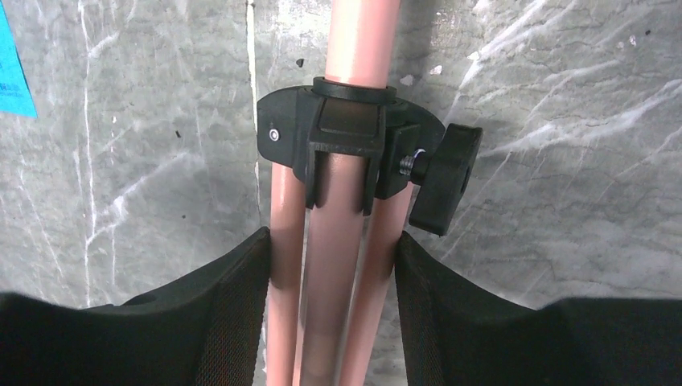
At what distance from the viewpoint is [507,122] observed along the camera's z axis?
12.0cm

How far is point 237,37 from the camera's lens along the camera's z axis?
150mm

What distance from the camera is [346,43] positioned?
0.313 feet

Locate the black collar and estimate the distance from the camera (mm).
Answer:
[347,128], 93 mm

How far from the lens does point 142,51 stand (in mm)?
174

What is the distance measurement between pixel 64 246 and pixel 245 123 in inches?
9.03

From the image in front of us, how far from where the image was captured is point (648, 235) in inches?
4.52

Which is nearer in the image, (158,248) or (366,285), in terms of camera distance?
(366,285)

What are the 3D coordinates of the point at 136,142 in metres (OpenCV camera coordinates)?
(-0.122, -0.028, 0.201)

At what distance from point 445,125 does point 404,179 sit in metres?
0.033

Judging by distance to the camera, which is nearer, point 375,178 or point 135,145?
point 375,178

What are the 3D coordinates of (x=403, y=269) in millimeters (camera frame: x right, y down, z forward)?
(19, 27, 119)

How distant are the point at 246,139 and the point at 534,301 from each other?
145 millimetres

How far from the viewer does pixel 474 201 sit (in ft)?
0.441

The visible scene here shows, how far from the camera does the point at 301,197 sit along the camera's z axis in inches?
4.96

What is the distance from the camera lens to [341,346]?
0.430 ft

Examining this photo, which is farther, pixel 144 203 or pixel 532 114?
pixel 144 203

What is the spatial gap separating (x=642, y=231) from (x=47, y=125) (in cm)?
32.6
